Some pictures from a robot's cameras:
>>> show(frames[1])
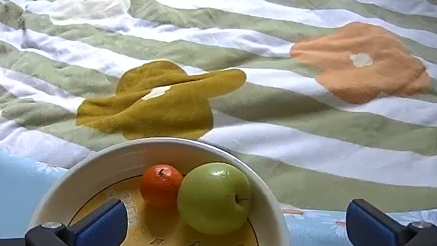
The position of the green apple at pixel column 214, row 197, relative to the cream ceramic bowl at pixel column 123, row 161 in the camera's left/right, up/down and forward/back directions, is 8.2 cm to the right, 1.7 cm down and 5.4 cm back.
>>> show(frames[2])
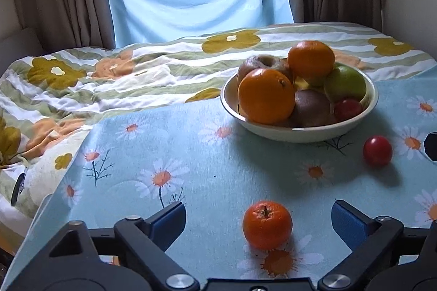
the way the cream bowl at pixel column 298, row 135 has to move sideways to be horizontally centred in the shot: left.
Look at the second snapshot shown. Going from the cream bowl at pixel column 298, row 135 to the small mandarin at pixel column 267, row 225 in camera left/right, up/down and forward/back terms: 3.3 cm to the left, 6.6 cm down and 7.7 cm back.
